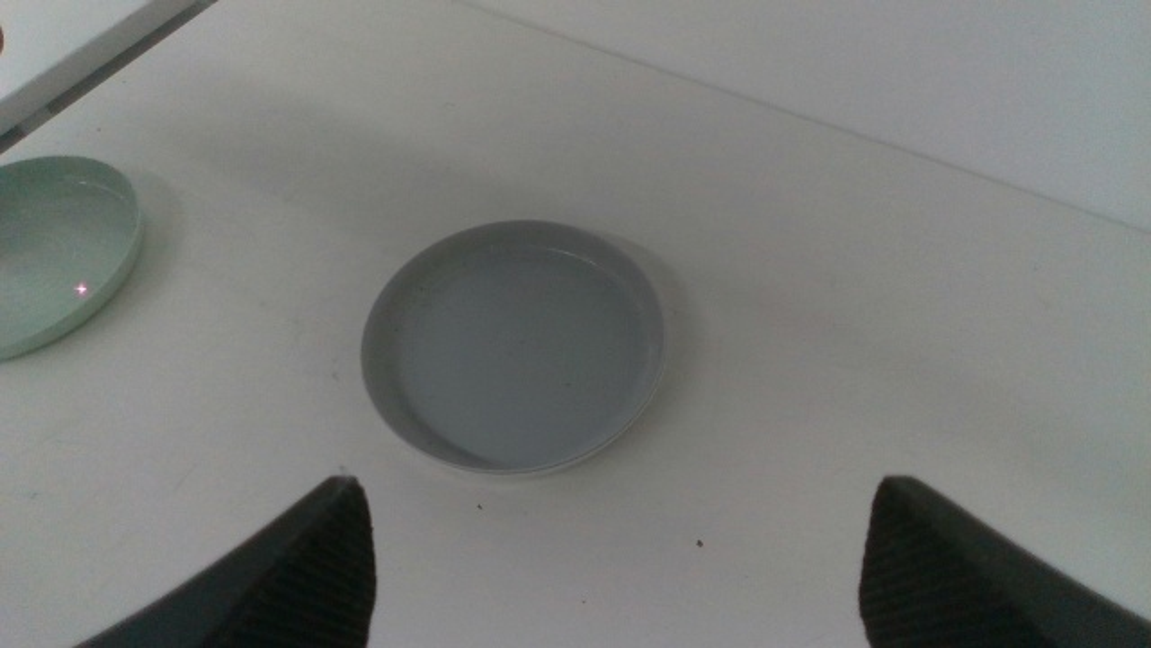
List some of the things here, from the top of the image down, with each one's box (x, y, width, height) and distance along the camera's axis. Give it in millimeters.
- gray plate: [0, 157, 142, 203], 599 mm
- gray plate: [361, 221, 304, 252], 509 mm

